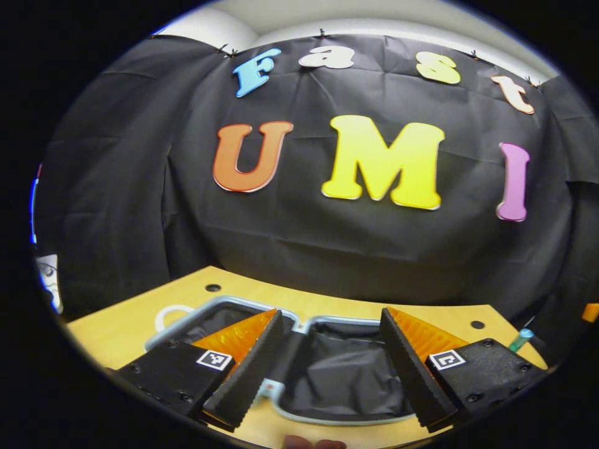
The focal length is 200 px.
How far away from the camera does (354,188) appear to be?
497mm

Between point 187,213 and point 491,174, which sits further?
point 187,213

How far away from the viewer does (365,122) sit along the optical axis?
459 millimetres

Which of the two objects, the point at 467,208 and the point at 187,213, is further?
the point at 187,213

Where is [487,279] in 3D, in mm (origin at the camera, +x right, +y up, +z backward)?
(569, -199, -379)

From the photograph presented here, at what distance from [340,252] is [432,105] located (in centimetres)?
57.7

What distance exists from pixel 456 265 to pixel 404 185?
0.31m

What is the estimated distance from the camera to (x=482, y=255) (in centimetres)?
38.3

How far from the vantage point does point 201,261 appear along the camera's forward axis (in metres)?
0.74

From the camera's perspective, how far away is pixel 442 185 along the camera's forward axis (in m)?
0.41

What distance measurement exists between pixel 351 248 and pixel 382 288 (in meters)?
0.17

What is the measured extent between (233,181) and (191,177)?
0.23 m

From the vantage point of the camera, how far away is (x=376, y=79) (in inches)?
16.50

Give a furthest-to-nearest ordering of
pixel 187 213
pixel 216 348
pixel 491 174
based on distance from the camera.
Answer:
pixel 187 213 > pixel 491 174 > pixel 216 348

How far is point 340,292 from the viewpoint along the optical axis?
56.2 cm

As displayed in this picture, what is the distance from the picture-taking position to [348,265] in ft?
1.76

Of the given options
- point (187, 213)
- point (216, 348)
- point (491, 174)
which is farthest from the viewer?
point (187, 213)

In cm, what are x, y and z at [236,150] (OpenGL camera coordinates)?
(-22.6, 28.4, -61.6)

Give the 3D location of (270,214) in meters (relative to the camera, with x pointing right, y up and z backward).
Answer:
(-0.089, 0.033, -0.597)

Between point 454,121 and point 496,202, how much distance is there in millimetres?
300

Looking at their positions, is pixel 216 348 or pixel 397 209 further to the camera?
pixel 397 209

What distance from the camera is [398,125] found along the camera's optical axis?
0.43 m

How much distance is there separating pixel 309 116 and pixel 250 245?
498mm
